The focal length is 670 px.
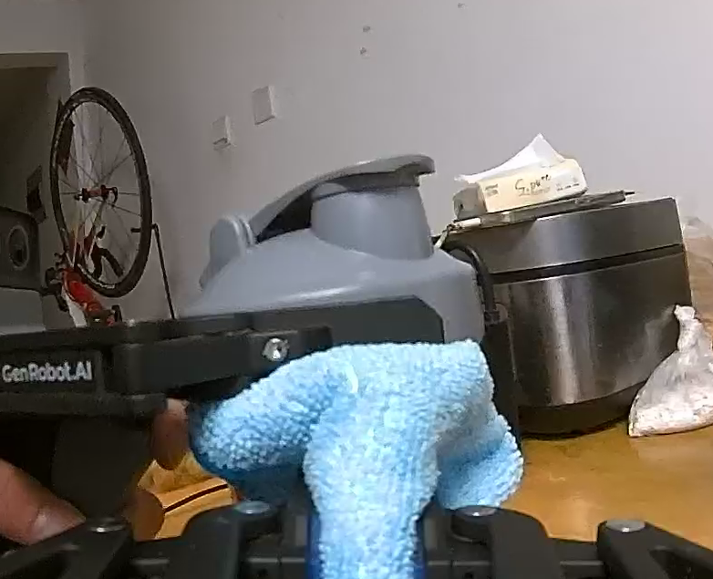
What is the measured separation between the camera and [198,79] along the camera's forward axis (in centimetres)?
202.1

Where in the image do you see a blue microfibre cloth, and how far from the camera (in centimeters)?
(364, 429), 10.9 centimeters

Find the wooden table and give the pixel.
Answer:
(683, 502)

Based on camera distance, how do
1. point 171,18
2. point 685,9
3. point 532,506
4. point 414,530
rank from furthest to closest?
point 171,18 → point 685,9 → point 532,506 → point 414,530

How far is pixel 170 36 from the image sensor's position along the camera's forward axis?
2129 millimetres

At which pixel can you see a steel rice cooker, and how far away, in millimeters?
[583, 311], 580 millimeters

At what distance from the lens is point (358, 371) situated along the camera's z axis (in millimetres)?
117

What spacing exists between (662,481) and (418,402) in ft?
1.359

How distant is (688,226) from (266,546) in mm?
814

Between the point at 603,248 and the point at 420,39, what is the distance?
89.3 cm

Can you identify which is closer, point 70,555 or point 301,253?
point 70,555

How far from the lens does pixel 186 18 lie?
2034 millimetres

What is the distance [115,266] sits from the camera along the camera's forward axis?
7.634 ft

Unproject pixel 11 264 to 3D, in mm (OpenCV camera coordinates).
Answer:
(-135, -11, 242)

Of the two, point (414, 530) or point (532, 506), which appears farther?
point (532, 506)

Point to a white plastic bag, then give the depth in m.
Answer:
(683, 393), 0.566 m

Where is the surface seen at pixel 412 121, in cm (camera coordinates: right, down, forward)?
(11.6, -35.0, 138.2)

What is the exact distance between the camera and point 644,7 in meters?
0.956

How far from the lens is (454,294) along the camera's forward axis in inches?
7.22

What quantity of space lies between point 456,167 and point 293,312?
1.189 m

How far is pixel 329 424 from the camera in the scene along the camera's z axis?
0.112 m
